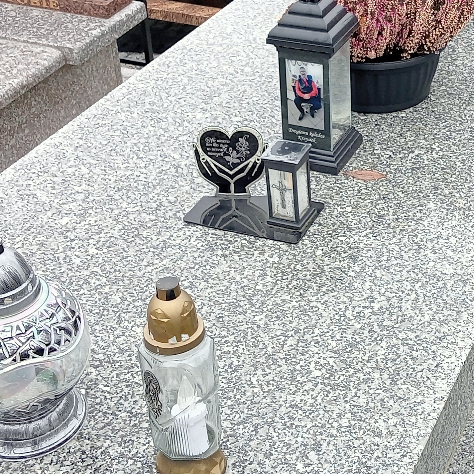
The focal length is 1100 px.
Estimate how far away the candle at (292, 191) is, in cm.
207.4
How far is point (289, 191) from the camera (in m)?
2.04
